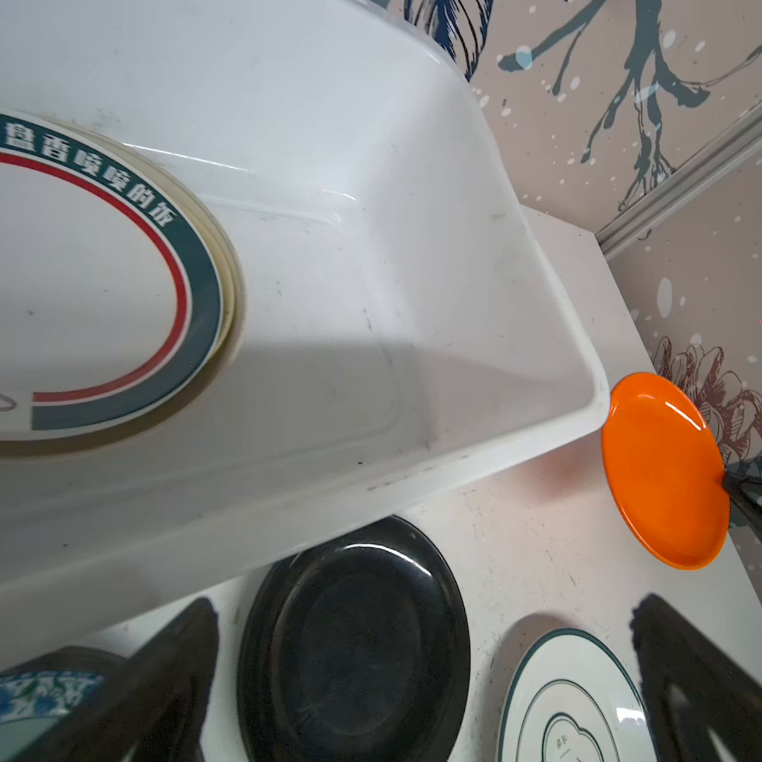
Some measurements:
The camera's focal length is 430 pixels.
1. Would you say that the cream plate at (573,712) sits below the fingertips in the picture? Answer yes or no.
Yes.
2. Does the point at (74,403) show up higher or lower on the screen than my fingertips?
The point at (74,403) is higher in the photo.
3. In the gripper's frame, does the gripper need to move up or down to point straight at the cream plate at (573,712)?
Move down.
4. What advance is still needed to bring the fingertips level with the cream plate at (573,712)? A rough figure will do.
0.13 meters along the approach axis.
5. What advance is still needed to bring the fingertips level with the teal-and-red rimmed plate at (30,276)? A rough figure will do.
0.16 meters along the approach axis.
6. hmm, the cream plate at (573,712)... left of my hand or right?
From what I can see, right.
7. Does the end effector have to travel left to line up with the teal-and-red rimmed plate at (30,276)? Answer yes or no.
yes
